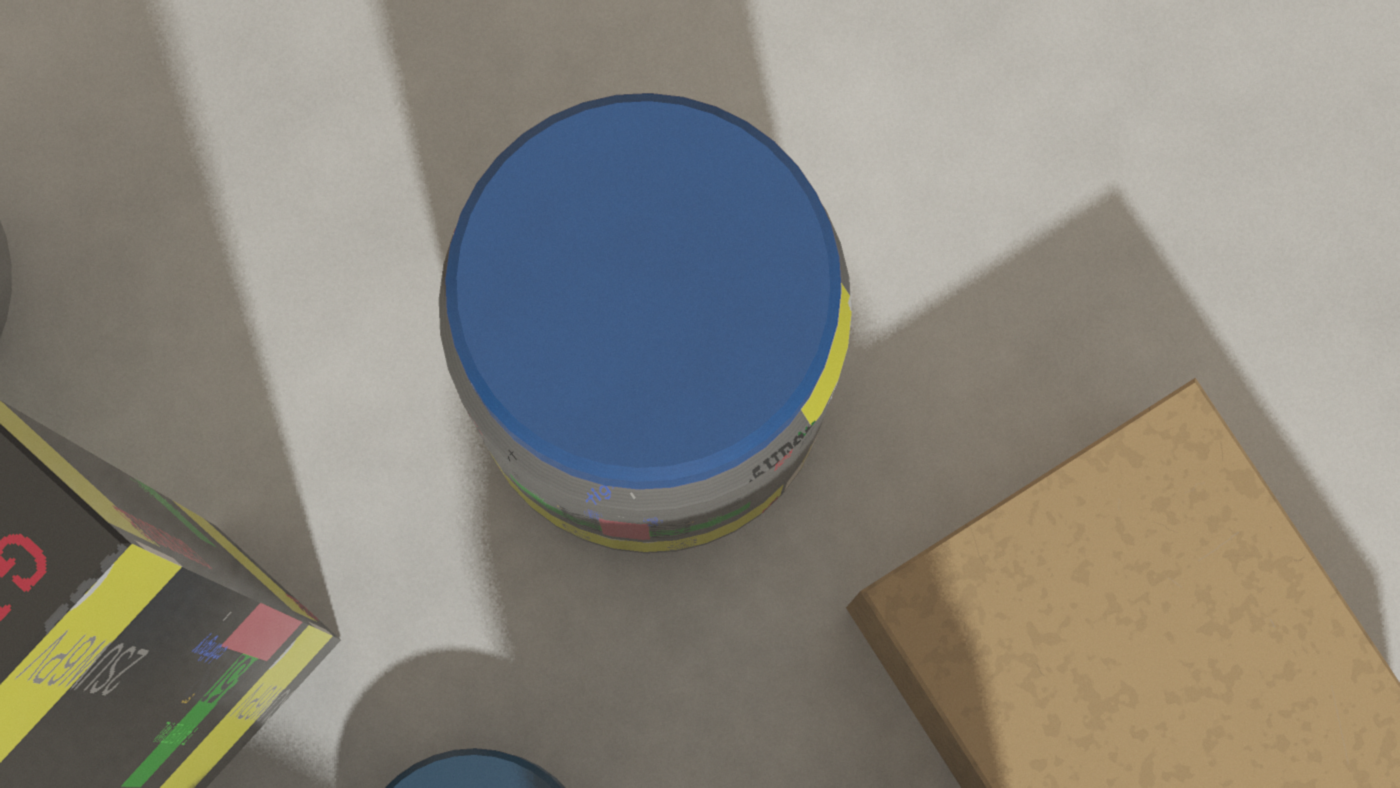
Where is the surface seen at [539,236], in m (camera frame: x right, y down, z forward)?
(-0.026, -0.026, 0.424)

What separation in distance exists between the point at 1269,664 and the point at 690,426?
0.127m

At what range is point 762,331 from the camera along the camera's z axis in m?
0.421

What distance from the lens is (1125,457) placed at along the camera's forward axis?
478 millimetres

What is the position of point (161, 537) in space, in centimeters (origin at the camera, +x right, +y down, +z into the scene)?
(-7.7, 2.1, 36.9)

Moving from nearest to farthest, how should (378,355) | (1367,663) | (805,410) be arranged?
(805,410)
(1367,663)
(378,355)

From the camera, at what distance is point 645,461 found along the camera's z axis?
0.418 meters

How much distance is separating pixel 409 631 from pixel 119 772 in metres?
0.102

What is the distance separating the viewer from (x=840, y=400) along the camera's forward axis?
1.720 ft

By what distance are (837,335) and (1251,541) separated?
0.094 meters

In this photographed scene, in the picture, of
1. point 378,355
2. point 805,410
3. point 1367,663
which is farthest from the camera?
point 378,355

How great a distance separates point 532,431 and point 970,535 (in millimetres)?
98

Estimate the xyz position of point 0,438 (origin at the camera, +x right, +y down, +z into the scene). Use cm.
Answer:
(-8.7, 0.6, 32.0)

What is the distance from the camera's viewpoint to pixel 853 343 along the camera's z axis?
526 mm

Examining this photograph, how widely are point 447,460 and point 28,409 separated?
0.086 metres

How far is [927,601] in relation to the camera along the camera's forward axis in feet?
1.554

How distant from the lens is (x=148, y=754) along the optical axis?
0.432m

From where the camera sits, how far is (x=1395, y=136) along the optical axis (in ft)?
1.751

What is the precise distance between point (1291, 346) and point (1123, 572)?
3.14 inches

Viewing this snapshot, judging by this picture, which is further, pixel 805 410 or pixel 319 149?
pixel 319 149

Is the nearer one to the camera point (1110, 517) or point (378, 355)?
point (1110, 517)

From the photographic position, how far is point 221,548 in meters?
0.464
